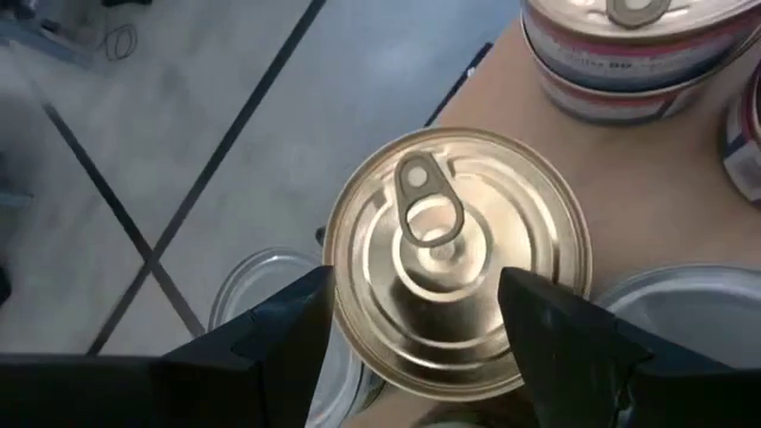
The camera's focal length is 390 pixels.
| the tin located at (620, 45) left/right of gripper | Right. |
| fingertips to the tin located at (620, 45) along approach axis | 27 mm. |
